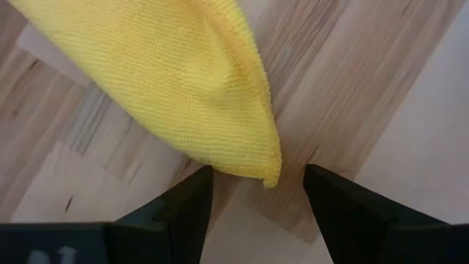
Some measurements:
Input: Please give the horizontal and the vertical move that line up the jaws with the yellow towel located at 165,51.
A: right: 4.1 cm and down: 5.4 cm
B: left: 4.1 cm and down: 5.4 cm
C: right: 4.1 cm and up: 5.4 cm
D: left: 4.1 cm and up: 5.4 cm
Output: D: left: 4.1 cm and up: 5.4 cm
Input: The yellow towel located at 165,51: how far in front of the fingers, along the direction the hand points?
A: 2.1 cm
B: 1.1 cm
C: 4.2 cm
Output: B: 1.1 cm
